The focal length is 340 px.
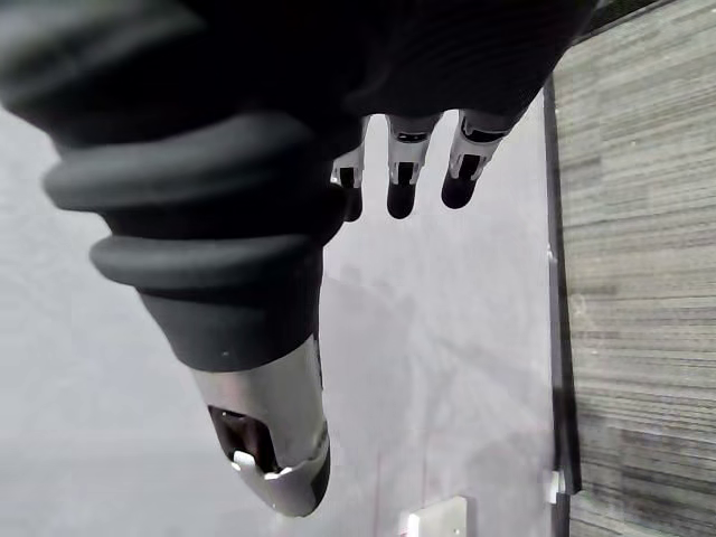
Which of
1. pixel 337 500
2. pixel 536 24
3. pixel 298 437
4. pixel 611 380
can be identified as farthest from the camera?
pixel 611 380

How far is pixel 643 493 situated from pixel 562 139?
2.086ft

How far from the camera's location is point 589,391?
559 millimetres

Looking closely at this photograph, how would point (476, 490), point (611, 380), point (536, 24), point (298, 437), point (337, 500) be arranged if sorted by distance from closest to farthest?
point (536, 24) → point (298, 437) → point (337, 500) → point (476, 490) → point (611, 380)

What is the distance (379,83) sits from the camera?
0.055 metres

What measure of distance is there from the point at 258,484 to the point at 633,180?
2.533ft

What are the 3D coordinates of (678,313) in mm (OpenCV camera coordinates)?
(509, 51, 518)

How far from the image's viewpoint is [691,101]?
55.9 centimetres

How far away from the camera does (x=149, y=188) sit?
1.72 inches

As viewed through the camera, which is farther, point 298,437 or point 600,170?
point 600,170

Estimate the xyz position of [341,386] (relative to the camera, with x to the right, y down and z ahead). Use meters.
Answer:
(-0.006, 0.076, 0.242)

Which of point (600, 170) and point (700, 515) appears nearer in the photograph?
point (700, 515)

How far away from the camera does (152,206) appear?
0.045 metres

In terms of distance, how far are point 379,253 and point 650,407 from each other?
519 millimetres

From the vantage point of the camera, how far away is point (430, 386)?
329 millimetres

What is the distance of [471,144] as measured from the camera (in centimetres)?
13.0

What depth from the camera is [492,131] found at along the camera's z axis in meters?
0.117

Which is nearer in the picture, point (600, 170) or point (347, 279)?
point (347, 279)

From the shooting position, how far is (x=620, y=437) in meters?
0.516

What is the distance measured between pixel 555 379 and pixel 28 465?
687 millimetres

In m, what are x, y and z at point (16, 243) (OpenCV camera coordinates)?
(-0.125, -0.014, 0.125)

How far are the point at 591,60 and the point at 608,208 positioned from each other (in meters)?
0.326

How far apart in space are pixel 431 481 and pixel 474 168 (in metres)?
0.284
